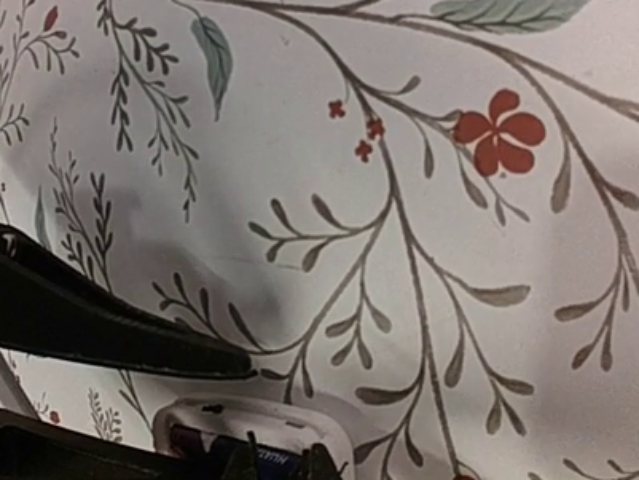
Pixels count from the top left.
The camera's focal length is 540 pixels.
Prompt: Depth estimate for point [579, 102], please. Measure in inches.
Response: 3.2 in

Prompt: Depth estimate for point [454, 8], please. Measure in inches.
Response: 3.6 in

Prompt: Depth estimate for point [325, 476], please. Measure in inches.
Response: 3.3 in

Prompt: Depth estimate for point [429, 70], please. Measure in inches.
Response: 3.7 in

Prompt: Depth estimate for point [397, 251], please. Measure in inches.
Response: 4.1 in

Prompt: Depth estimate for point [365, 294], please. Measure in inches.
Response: 4.3 in

